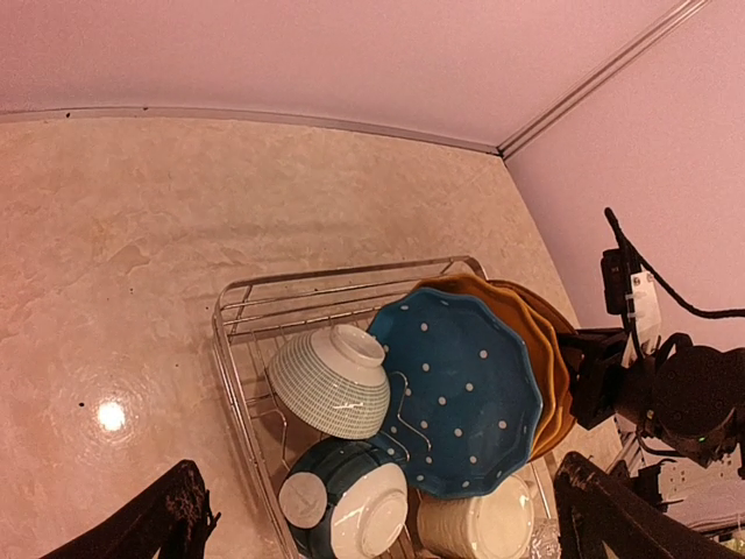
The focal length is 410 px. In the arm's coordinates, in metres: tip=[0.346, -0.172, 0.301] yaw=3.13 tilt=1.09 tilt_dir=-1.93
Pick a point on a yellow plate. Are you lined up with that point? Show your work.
Yellow plate: pixel (503, 302)
Going straight down, the gripper lands at: (196, 483)
Error right in the picture ~ 0.202 m
Error up in the picture ~ 0.151 m
Picture right, in the arm's axes = (cos(yaw), sin(yaw)) = (cos(3.13), sin(3.13)) = (-1.000, 0.012)
Picture up, in the arm's axes = (-sin(yaw), cos(yaw)) = (-0.012, -1.000)
Move = error right * picture right + error up * picture up = 0.202 * (-1.000, 0.012) + 0.151 * (-0.012, -1.000) = (-0.204, -0.149) m
Goal = tip + move = (0.346, -0.172) + (-0.204, -0.149) = (0.142, -0.321) m
Length of the move = sqrt((-0.204)**2 + (-0.149)**2) = 0.253 m
Lined up (within 0.02 m)? 0.253 >= 0.02, so no
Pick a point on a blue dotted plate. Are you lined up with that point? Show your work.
Blue dotted plate: pixel (467, 402)
Going straight down, the gripper lands at: (196, 483)
Error right in the picture ~ 0.197 m
Error up in the picture ~ 0.075 m
Picture right, in the arm's axes = (cos(yaw), sin(yaw)) = (cos(3.13), sin(3.13)) = (-1.000, 0.012)
Picture up, in the arm's axes = (-sin(yaw), cos(yaw)) = (-0.012, -1.000)
Move = error right * picture right + error up * picture up = 0.197 * (-1.000, 0.012) + 0.075 * (-0.012, -1.000) = (-0.198, -0.073) m
Goal = tip + move = (0.346, -0.172) + (-0.198, -0.073) = (0.148, -0.245) m
Length of the move = sqrt((-0.198)**2 + (-0.073)**2) = 0.211 m
Lined up (within 0.02 m)? 0.211 >= 0.02, so no
